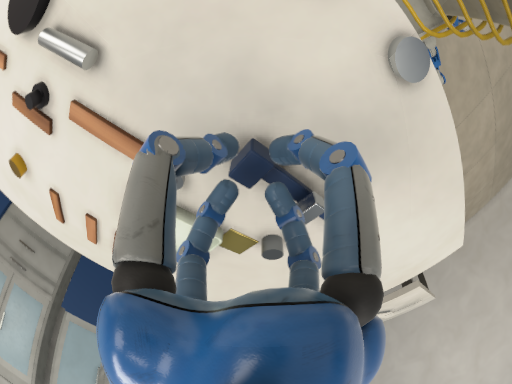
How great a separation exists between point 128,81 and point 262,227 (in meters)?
0.243

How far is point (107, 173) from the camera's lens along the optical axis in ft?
0.697

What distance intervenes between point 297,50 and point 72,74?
232 mm

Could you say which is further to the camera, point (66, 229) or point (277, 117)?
point (66, 229)

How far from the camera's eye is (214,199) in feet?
0.452

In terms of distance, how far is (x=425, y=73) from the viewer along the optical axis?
109mm

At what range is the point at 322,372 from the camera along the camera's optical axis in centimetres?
2.0

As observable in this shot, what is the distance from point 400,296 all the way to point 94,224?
3.695 ft

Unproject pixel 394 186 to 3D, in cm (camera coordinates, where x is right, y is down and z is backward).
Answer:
(18.4, -0.7, -21.7)

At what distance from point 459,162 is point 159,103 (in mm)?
397

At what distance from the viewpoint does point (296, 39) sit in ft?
0.393

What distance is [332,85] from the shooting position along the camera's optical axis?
144mm

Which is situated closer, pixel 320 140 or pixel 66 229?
pixel 320 140

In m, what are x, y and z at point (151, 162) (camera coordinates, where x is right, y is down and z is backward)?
(-0.036, -0.010, -0.060)

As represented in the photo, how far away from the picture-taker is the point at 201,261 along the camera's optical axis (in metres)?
0.117

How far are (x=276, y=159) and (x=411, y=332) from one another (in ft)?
9.471

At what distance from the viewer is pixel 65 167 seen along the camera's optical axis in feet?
0.667

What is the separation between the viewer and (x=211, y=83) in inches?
5.78

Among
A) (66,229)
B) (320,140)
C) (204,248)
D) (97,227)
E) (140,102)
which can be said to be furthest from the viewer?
(66,229)

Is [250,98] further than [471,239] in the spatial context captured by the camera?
No

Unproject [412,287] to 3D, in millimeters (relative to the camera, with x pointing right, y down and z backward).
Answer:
(704, 430, -618)

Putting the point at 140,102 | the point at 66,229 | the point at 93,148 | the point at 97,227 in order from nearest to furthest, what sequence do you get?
the point at 140,102 < the point at 93,148 < the point at 97,227 < the point at 66,229

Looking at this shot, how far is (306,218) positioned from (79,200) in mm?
370
